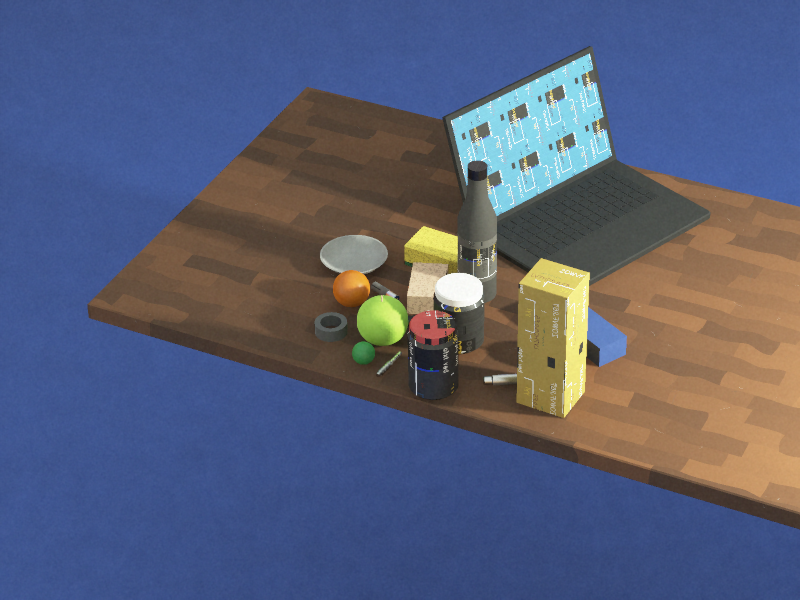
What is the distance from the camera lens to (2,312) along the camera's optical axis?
4.907m

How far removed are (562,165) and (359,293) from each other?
46.7 centimetres

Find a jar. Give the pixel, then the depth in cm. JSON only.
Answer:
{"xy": [433, 355], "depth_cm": 324.8}

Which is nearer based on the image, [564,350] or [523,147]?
[564,350]

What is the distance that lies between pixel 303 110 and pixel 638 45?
2.008 metres

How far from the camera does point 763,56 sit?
5.729 m

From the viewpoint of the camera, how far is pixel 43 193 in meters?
5.280

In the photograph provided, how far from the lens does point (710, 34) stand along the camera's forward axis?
582.3 centimetres

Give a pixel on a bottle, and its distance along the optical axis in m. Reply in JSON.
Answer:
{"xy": [478, 231], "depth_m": 3.412}

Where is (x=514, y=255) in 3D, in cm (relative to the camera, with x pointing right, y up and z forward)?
(17.9, 7.0, 357.2)

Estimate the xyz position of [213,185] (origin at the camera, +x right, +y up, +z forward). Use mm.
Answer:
(-308, 189, 3770)

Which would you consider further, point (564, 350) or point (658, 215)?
point (658, 215)

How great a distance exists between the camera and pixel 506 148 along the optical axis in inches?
143.24

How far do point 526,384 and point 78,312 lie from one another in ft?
6.092

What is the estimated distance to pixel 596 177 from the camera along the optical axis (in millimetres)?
3747

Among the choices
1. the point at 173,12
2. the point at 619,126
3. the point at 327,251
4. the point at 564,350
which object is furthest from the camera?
the point at 173,12

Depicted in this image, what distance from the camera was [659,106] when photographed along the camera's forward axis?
5.544 m

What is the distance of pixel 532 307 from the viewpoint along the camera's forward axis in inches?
125.20

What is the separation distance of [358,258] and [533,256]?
27.4 cm
